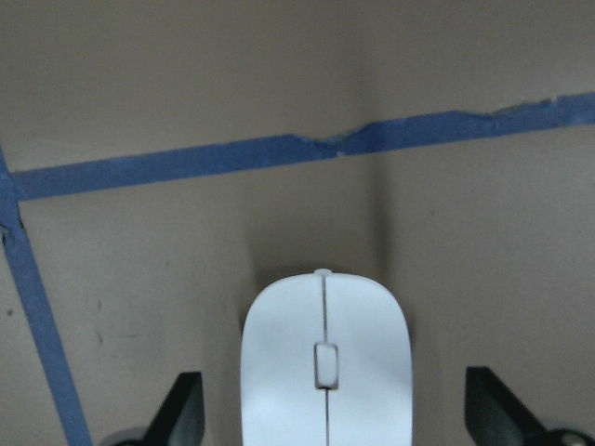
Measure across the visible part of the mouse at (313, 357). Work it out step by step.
Actual size ≈ 5.5 cm
Edges: (241, 357), (410, 357)
Apparent size = 410 - 241 = 169 px
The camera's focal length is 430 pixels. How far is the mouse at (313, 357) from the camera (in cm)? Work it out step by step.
Depth = focal length · actual size / apparent size = 430 · 5.5 / 169 = 14.0 cm
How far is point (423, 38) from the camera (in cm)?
13.4
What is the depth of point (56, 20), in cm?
13.3
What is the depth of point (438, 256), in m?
0.152
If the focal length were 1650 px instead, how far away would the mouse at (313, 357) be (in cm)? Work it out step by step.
Depth = focal length · actual size / apparent size = 1650 · 5.5 / 169 = 53.7 cm
